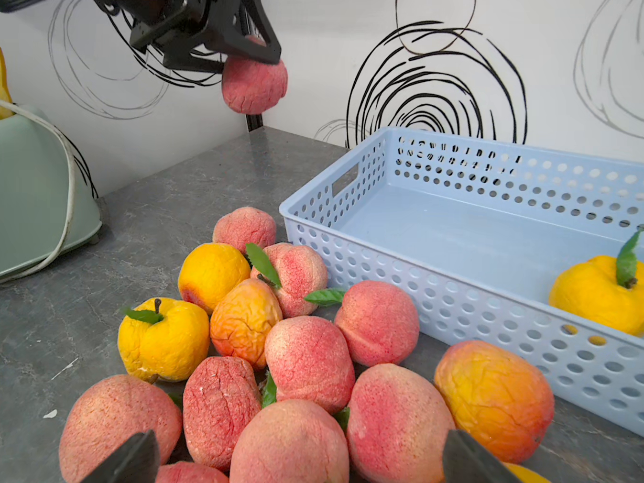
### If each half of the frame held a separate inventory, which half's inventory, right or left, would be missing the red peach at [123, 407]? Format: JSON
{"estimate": "right"}

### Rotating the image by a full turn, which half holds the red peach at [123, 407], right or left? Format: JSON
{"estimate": "left"}

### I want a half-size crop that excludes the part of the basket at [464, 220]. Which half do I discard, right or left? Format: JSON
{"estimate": "right"}

